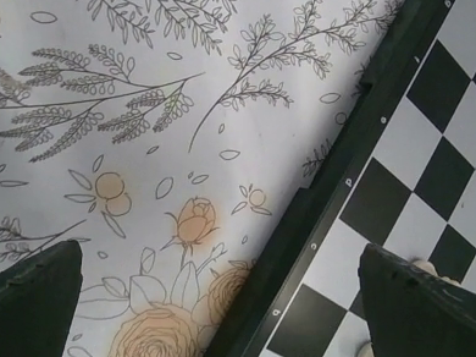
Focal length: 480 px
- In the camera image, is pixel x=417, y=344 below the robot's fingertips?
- Yes.
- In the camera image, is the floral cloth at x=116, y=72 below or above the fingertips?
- In the camera image, the floral cloth at x=116, y=72 is above the fingertips.
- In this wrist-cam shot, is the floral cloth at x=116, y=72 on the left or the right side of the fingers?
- With the gripper as reference, the floral cloth sits to the left.
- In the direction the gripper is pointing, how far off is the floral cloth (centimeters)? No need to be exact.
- The gripper's remaining advance to be level with the floral cloth is 6 centimetres.
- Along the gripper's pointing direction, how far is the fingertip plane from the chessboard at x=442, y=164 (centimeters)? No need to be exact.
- Projected onto the approach axis, the distance from the fingertips to the chessboard comes to 8 centimetres.
